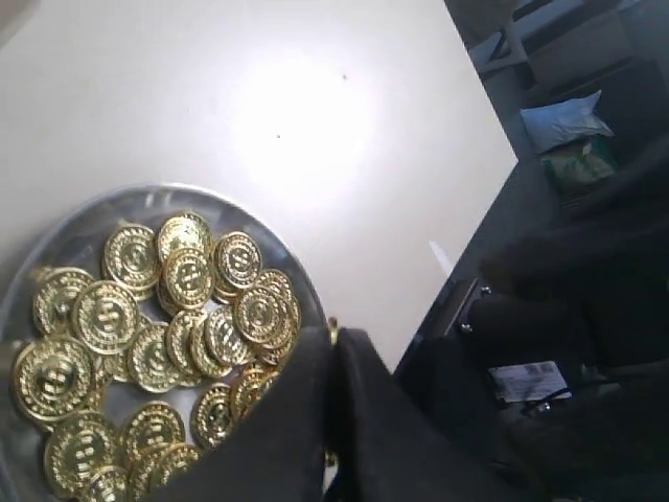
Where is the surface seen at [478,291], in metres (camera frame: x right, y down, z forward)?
(0.147, 0.064, 0.519)

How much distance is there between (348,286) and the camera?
40.7 cm

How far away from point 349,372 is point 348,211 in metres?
0.347

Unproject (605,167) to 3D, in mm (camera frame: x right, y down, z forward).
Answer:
(1818, -399, 3457)

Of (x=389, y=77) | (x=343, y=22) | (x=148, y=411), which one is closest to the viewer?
(x=148, y=411)

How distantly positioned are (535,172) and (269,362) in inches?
140.92

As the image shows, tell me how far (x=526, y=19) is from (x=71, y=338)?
206.3 centimetres

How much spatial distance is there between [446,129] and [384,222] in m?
0.238

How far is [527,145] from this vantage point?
357.3 centimetres

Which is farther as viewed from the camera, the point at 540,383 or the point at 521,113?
the point at 521,113

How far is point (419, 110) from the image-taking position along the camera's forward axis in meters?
0.611

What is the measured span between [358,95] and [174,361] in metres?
0.331

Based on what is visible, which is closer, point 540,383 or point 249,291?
point 249,291

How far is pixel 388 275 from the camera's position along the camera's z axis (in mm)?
455

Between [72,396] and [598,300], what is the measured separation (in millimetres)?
372

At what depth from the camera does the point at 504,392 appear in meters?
0.486

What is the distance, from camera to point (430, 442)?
0.073 m

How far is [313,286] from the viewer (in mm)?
350

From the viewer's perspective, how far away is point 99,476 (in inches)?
8.96

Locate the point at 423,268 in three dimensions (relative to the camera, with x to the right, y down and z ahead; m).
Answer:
(0.090, 0.040, 0.506)

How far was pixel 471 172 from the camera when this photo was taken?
67.7cm

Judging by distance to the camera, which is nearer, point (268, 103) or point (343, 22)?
point (268, 103)

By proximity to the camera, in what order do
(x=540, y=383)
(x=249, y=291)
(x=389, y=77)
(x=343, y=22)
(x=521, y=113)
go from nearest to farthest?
(x=249, y=291) < (x=540, y=383) < (x=343, y=22) < (x=389, y=77) < (x=521, y=113)
